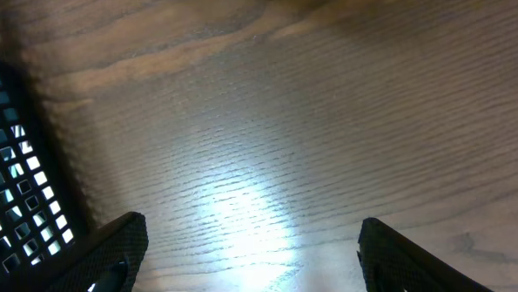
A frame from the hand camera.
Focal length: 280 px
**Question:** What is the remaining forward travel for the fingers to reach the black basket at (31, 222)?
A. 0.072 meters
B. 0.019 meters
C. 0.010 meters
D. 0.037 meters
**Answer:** A.

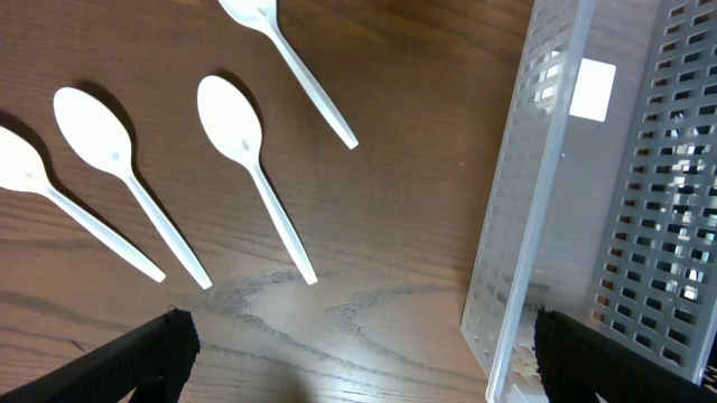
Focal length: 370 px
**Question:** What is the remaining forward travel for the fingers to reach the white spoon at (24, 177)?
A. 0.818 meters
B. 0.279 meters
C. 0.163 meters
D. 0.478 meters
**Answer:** C.

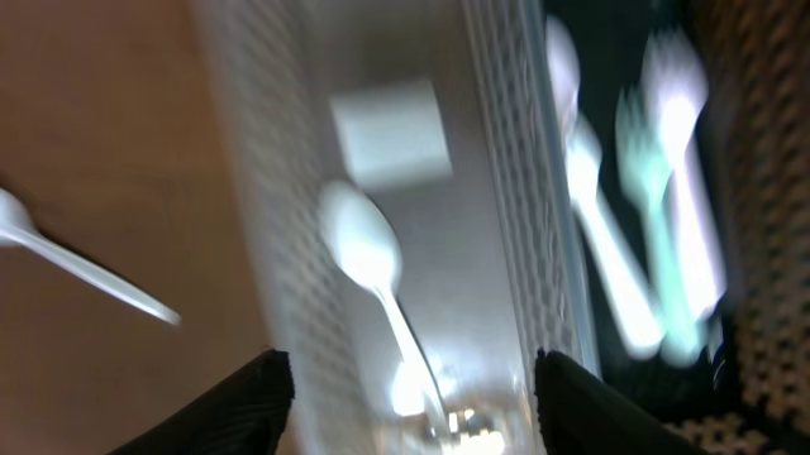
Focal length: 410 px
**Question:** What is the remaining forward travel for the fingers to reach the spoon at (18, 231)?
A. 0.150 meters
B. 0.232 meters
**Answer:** A.

